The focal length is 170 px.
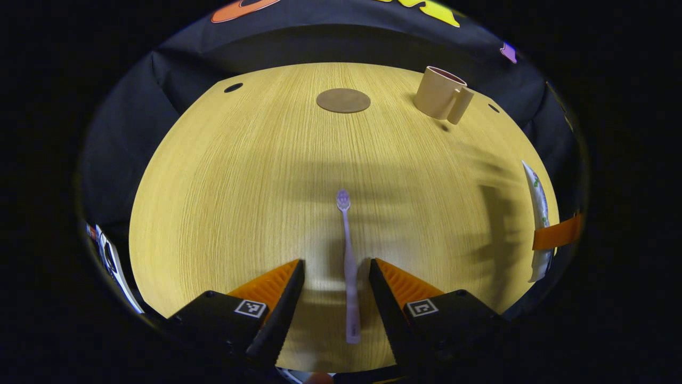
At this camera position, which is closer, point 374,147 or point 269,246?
point 269,246

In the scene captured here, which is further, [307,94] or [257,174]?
[307,94]

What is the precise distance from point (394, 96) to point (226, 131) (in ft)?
1.012

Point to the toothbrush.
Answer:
[349,261]

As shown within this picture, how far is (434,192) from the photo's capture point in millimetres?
179

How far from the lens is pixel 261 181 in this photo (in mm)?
175

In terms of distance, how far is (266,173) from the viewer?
17.9 centimetres

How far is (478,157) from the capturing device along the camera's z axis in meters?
0.211

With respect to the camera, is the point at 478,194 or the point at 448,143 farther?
the point at 448,143

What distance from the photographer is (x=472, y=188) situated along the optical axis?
0.186m

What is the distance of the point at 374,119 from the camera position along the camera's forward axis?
0.224m

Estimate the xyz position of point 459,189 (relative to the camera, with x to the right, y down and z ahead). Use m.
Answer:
(0.155, -0.007, 0.183)

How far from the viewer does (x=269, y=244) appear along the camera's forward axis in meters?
0.149

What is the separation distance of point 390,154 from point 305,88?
22.7 cm

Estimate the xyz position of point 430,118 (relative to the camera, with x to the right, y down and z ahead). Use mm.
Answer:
(158, -152, 239)

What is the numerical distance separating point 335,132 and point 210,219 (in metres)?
0.201

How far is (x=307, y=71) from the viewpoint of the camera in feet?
0.980

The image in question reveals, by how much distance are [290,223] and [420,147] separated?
197 millimetres
